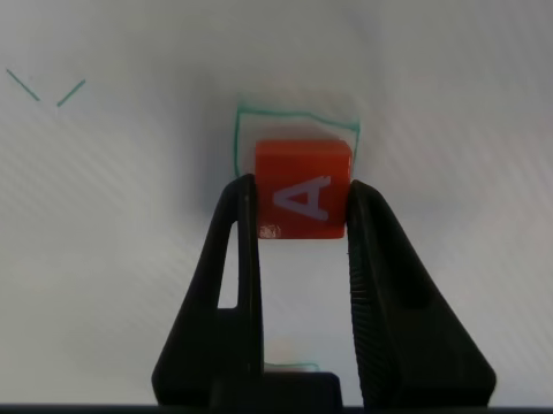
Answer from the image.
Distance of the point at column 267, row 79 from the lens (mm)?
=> 115 millimetres.
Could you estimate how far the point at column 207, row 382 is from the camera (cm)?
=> 6.6 centimetres.
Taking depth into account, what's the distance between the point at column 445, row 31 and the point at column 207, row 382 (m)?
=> 0.114 metres.
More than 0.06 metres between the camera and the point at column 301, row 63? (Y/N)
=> Y.
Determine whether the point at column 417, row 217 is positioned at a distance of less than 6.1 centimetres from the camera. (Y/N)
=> N.
